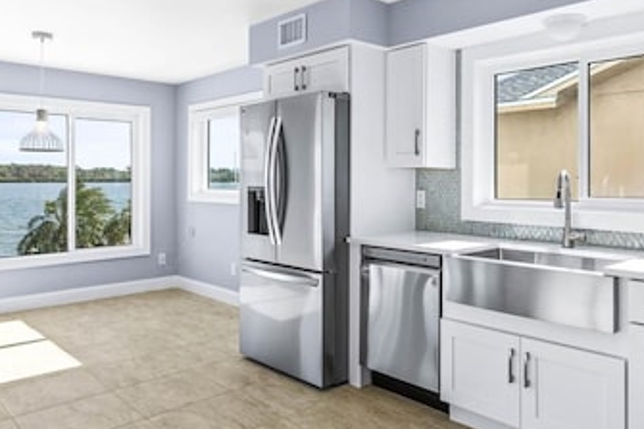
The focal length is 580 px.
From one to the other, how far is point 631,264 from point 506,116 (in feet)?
4.59

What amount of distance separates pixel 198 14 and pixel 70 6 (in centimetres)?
82

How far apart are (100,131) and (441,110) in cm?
423

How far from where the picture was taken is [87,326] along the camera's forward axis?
17.1 ft

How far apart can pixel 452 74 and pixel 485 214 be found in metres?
0.93

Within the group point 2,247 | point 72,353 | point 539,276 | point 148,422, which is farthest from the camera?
point 2,247

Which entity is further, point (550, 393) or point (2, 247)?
point (2, 247)

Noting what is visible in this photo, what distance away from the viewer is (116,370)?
160 inches

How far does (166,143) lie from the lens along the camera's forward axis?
266 inches

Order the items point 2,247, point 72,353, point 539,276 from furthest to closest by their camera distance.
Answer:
point 2,247, point 72,353, point 539,276

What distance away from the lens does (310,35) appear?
3.79m

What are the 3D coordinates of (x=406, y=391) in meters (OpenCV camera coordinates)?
(0.51, 1.03, 3.46)

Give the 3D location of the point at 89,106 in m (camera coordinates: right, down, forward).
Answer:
(-2.42, -1.15, 6.20)

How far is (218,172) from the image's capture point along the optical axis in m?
6.31

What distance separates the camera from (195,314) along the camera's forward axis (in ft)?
18.2

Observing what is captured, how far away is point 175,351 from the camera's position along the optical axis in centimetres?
446

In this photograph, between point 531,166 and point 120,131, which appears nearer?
point 531,166

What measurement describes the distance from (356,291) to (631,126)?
6.02ft

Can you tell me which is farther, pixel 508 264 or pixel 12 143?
pixel 12 143

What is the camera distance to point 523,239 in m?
3.31

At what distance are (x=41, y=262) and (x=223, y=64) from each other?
105 inches

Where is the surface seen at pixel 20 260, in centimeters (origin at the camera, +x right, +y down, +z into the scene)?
(-289, 42, 587)

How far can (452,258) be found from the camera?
2.95m
